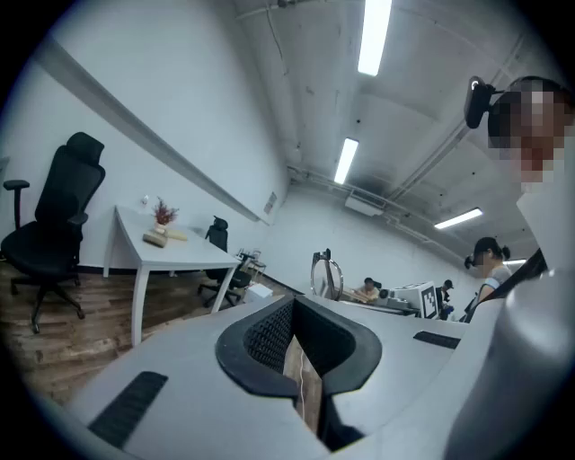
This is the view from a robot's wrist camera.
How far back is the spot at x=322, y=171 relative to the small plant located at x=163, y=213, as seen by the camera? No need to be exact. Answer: approximately 2.5 metres
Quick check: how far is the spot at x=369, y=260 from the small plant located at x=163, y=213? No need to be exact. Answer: approximately 4.2 metres
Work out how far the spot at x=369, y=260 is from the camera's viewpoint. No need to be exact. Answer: approximately 3.4 metres
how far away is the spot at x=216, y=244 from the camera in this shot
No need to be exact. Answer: approximately 1.7 metres
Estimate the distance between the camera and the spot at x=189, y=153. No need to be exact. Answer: approximately 1.1 metres
